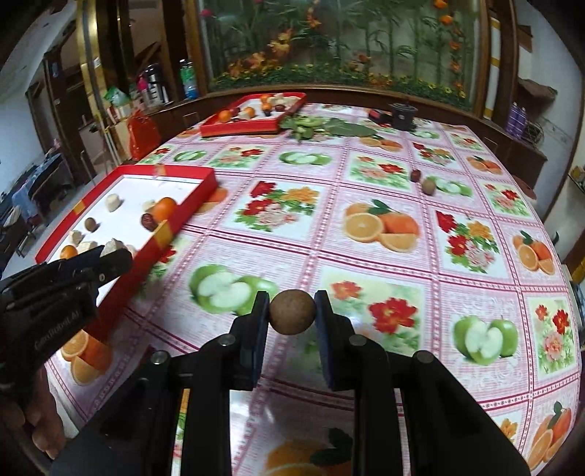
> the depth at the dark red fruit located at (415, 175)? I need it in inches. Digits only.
11.2
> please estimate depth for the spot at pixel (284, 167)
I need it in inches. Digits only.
12.9
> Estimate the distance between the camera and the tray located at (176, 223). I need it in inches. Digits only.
9.3
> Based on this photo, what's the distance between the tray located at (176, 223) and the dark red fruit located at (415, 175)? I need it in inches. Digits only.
12.9
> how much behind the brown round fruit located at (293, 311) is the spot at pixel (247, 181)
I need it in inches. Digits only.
8.2
